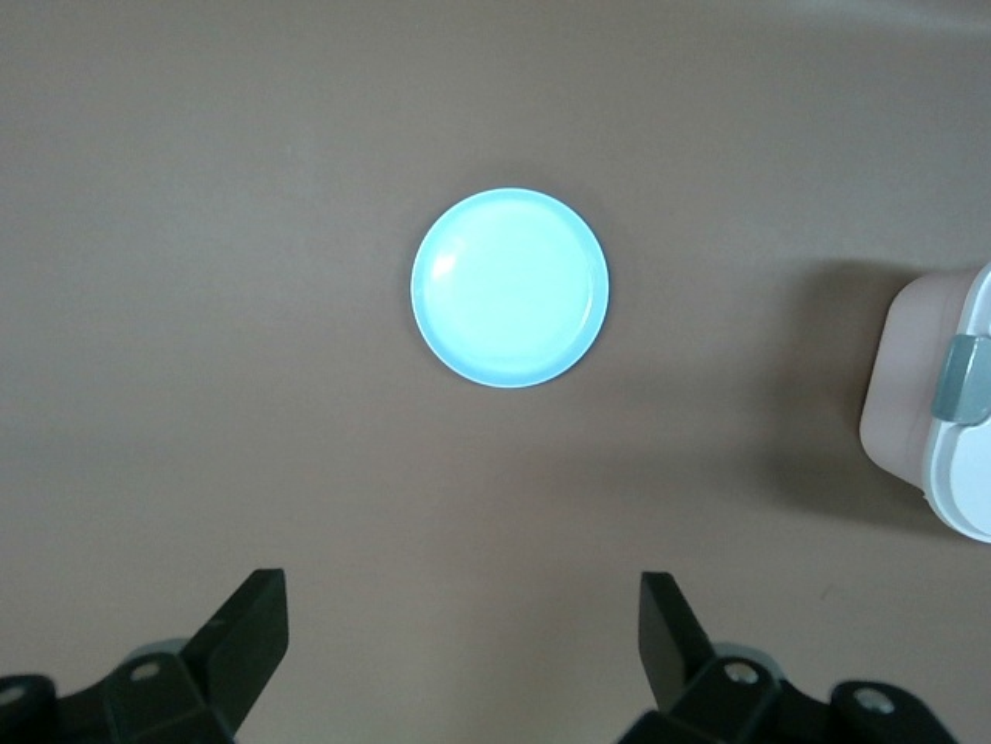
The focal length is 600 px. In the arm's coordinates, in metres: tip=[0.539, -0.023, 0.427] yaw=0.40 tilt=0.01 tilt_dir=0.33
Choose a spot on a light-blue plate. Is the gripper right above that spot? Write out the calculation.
Light-blue plate: pixel (511, 275)
Spot straight below the gripper: (488, 403)
Gap right in the picture ≈ 0.025 m
Gap up in the picture ≈ 0.124 m
Picture right, in the arm's axes = (cos(yaw), sin(yaw)) = (cos(0.40), sin(0.40)) = (0.921, 0.389)
Picture up, in the arm's axes = (-sin(yaw), cos(yaw)) = (-0.389, 0.921)
Move = gap right × picture right + gap up × picture up = 0.025 × (0.921, 0.389) + 0.124 × (-0.389, 0.921) = (-0.025, 0.124) m
New position = tip + move = (0.539, -0.023) + (-0.025, 0.124) = (0.514, 0.101) m
Distance to move = √((-0.025)² + 0.124²) = 0.126 m
Lined up (within 0.02 m)? 0.126 ≥ 0.02, so no
